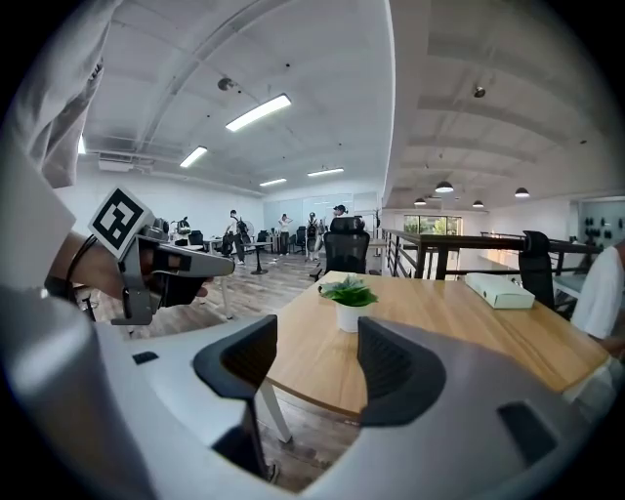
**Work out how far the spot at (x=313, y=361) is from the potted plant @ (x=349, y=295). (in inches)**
7.1

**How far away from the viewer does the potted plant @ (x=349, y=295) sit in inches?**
14.4

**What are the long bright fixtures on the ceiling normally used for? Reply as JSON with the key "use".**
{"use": "lighting the room"}

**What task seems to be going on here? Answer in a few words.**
Reaching toward a small potted plant with grippers

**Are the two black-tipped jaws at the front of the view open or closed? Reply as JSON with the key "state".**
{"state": "open"}

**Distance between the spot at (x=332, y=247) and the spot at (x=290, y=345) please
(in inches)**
52.3

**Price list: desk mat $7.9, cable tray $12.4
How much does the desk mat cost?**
The desk mat costs $7.9.

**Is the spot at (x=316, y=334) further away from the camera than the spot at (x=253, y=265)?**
no

